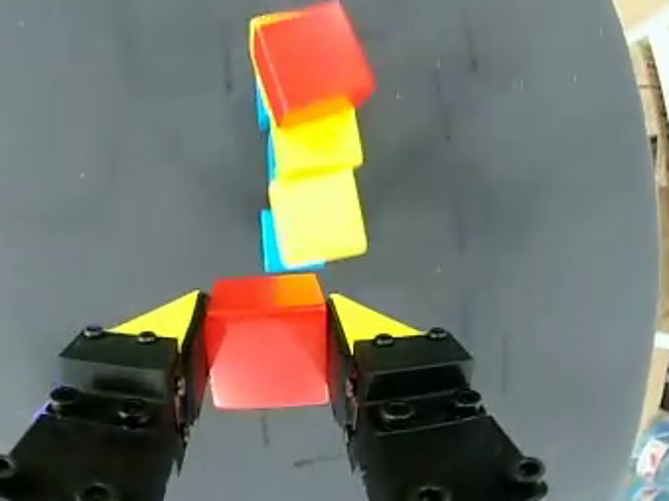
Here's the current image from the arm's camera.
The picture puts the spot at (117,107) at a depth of 21 cm.
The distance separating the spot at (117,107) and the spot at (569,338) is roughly 35 cm.
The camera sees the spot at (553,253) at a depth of 27 cm.
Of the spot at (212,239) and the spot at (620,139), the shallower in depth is the spot at (212,239).
